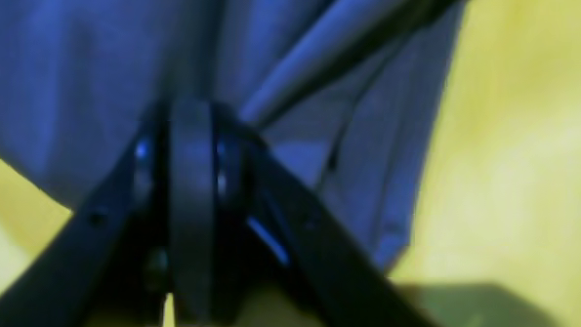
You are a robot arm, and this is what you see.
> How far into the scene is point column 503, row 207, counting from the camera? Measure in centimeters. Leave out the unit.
14.6
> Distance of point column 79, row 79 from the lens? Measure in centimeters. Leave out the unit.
15.2
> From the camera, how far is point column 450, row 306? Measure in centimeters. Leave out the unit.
14.6
